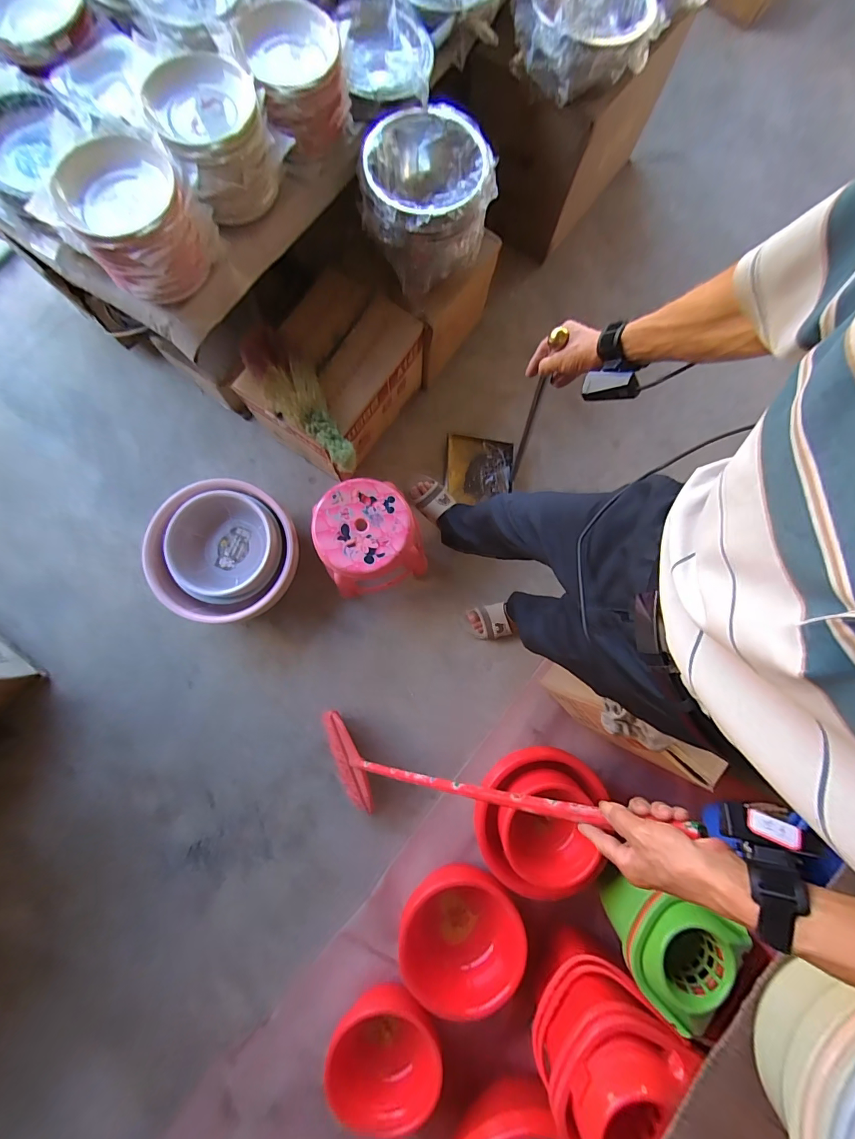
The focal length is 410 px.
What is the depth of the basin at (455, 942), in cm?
110.4
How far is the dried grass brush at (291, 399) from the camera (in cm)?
102.1
